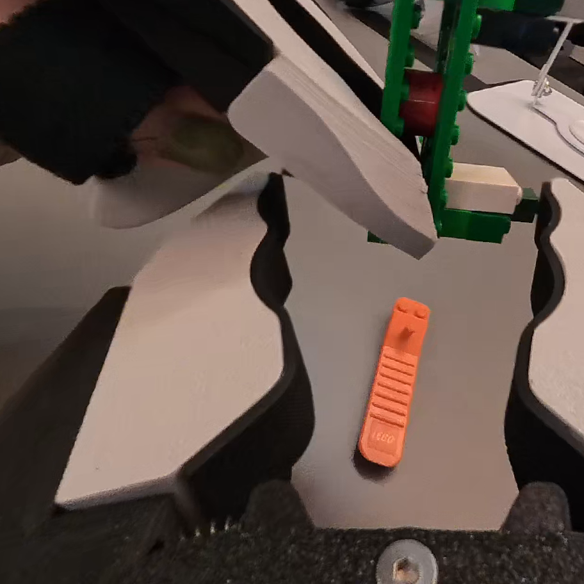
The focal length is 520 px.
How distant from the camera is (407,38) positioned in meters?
0.10

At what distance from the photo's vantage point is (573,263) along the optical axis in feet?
0.28

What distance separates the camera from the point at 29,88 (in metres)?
0.09

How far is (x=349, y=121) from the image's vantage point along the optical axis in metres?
0.09

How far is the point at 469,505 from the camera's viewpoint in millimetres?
177

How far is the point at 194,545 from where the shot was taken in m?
0.06

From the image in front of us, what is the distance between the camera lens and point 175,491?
6.9 cm

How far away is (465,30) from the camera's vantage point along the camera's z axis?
94 mm

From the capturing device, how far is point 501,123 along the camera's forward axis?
394mm
